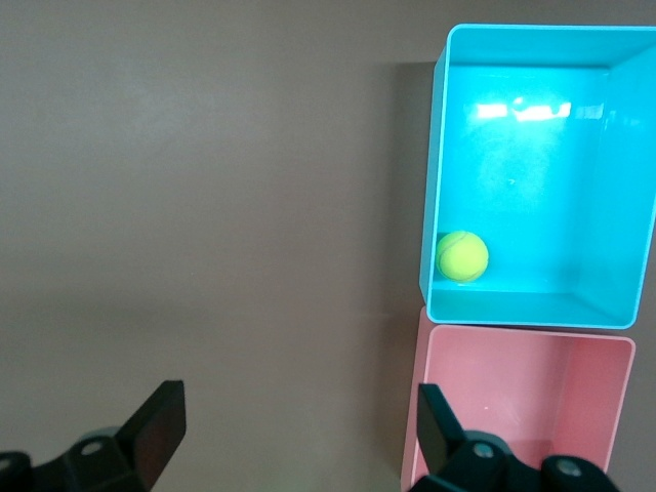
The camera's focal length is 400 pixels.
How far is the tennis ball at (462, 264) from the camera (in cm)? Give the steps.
Real span ≈ 6.4 cm
Edges: (462, 231), (462, 282)
Apparent span = 282 − 231 = 51 px
Distance = focal length × real span / apparent span = 400 × 6.4 / 51 = 50.2 cm
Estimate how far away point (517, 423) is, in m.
0.59
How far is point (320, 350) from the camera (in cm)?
57.7
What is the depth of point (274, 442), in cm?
60.9
